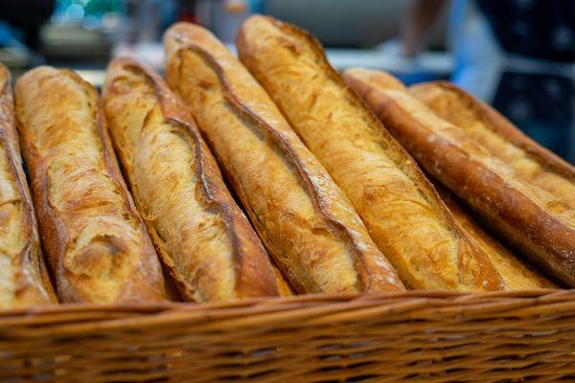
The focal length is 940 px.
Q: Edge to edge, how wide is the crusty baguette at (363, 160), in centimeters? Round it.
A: 6
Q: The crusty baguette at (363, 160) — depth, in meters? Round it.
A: 0.86
